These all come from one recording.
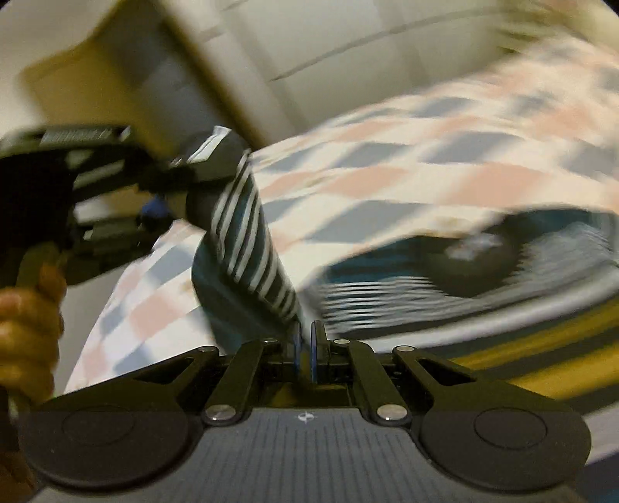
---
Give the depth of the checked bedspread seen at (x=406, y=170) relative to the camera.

Estimated at 55.5cm.

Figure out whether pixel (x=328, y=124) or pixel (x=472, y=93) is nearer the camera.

Pixel (x=472, y=93) sits closer.

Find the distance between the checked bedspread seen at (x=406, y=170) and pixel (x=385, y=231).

My estimate is 18.8cm.

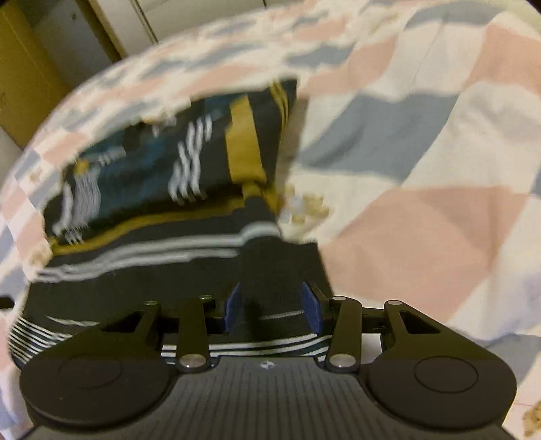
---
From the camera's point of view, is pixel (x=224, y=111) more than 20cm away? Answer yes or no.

yes

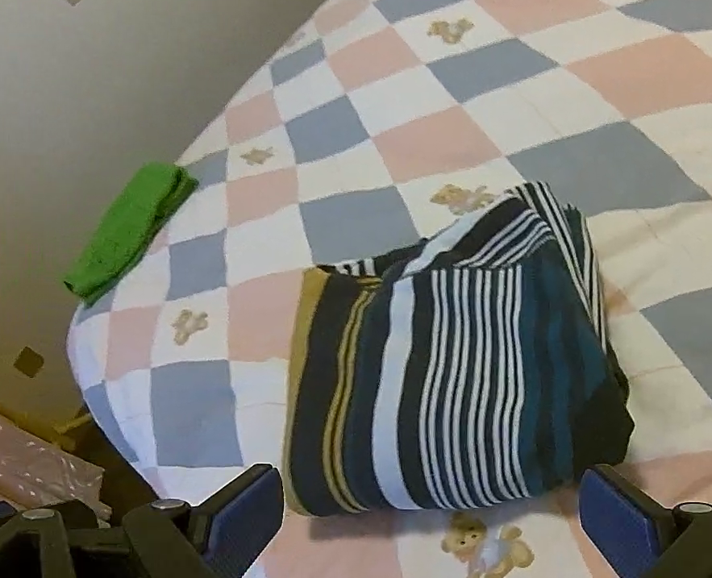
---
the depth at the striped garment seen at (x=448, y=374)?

That's 38.5cm.

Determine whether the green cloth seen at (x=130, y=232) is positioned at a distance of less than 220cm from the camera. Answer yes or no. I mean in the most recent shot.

yes

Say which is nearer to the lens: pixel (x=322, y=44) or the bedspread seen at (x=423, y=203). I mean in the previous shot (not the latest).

It's the bedspread seen at (x=423, y=203).

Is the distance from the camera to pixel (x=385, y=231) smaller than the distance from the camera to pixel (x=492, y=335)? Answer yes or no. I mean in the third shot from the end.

no

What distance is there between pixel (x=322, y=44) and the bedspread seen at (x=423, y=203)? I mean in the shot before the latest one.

About 43.5cm apart.

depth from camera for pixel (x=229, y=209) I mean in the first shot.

That's 17.0cm.

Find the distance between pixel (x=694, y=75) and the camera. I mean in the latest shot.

50.4cm or so.

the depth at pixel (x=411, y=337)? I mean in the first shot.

It's about 30.7cm away.

